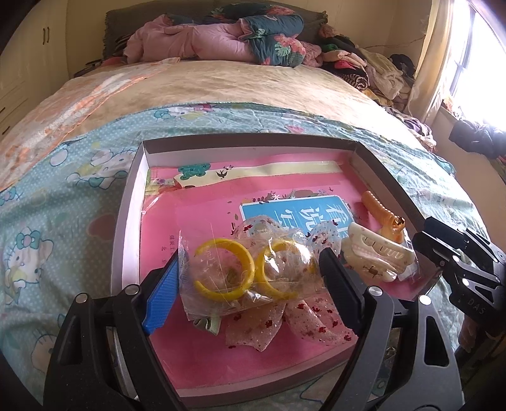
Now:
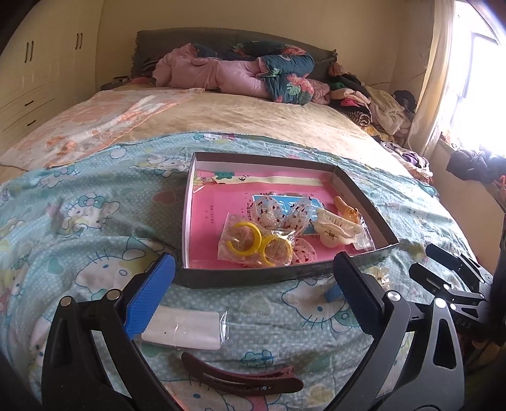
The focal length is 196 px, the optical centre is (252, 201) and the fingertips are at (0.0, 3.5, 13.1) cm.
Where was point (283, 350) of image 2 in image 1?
out of view
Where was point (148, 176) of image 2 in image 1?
[84, 190]
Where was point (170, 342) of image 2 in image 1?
out of view
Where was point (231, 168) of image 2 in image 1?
[205, 156]
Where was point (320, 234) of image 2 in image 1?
[355, 268]
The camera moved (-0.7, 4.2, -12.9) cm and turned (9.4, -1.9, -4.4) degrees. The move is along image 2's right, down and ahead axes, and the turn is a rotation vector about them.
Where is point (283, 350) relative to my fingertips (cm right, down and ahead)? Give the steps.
Match in image 1: out of view, so can't triangulate
Depth ≈ 14.3 cm
Right of the camera ≈ 2.9 cm
Down from the camera ≈ 14.1 cm
Offset = (right, down, depth) - fingertips = (2.9, 14.1, 14.3) - (0.0, 3.5, 13.1) = (2.9, 10.6, 1.2) cm
Is that point where the fingertips would close? no
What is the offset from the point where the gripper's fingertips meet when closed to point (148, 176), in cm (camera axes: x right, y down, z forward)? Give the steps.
Match in image 1: (84, 190)
Lens distortion: too large to triangulate
Depth ≈ 29.3 cm
Right of the camera ≈ -17.5 cm
Down from the camera ≈ -4.2 cm
Offset = (right, down, depth) - fingertips = (-17.5, -4.2, 29.3) - (0.0, 3.5, 13.1) = (-17.5, -7.7, 16.2) cm
Is that point where the fingertips would close? no
